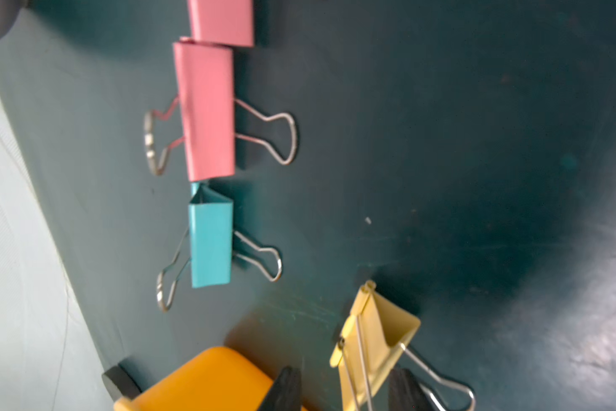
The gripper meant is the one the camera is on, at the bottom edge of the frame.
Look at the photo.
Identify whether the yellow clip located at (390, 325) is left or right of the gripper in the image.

Right

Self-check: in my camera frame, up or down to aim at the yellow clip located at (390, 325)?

Up

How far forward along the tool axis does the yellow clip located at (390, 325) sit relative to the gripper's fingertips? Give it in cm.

1.6cm

